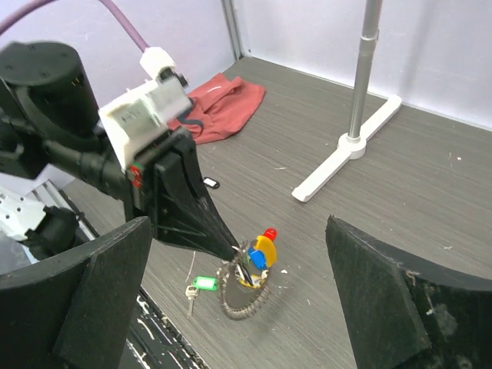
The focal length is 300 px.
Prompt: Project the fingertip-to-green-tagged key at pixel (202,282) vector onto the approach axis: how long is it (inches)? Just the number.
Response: 5.2

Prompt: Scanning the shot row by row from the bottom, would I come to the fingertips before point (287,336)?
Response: no

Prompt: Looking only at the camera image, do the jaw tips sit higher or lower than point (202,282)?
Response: higher

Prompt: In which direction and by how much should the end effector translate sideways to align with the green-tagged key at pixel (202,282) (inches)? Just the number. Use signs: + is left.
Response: +2.6

